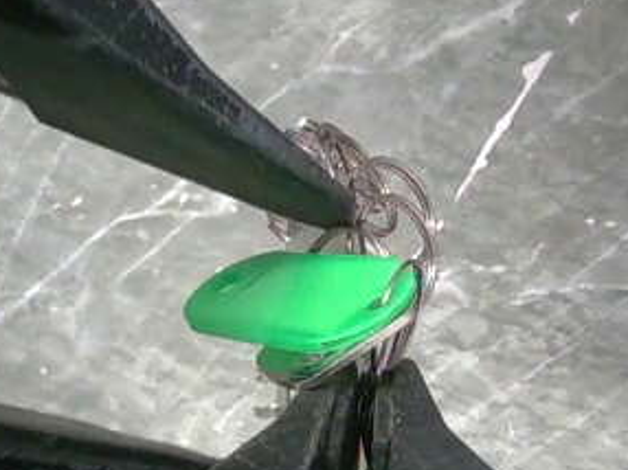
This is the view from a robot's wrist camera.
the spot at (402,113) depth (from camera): 49.5 cm
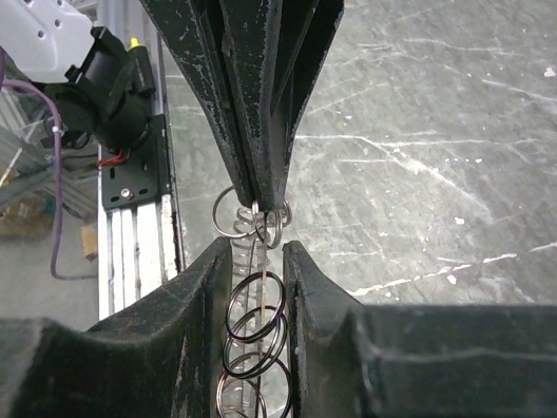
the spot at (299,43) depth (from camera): 12.6 cm
